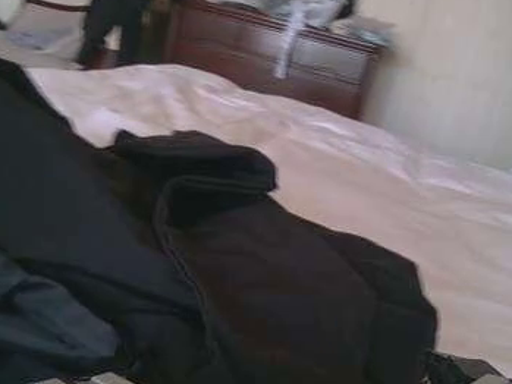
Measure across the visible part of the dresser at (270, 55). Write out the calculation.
Actual size ≈ 114.9 cm
Edges: (170, 27), (370, 83)
Size in the image = √((370 - 170)² + (83 - 27)²) = 208 px
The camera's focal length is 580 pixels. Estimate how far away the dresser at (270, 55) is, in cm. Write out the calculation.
Depth = focal length · actual size / size in the image = 580 · 114.9 / 208 = 320.4 cm
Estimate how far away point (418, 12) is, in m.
3.30
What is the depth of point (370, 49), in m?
2.96
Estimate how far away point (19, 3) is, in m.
3.81
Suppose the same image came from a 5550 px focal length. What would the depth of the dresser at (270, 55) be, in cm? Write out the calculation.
Depth = focal length · actual size / size in the image = 5550 · 114.9 / 208 = 3065.8 cm
